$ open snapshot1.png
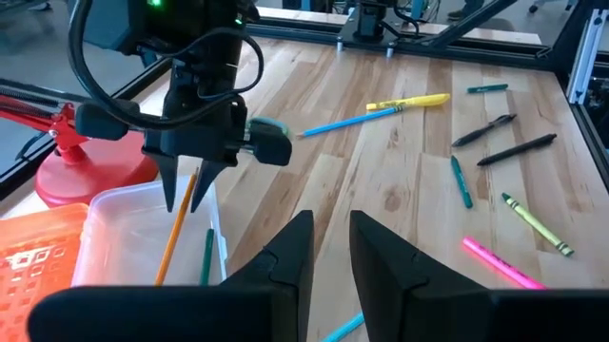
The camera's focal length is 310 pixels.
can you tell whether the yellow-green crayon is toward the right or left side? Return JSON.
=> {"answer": "right"}
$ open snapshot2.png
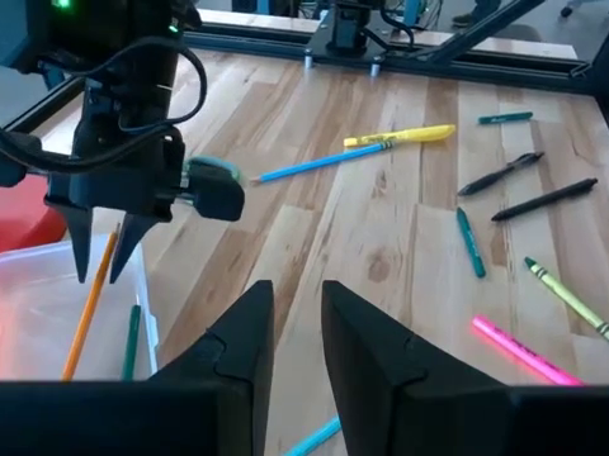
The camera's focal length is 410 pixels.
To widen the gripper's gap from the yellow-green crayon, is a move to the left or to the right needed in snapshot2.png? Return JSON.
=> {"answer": "left"}
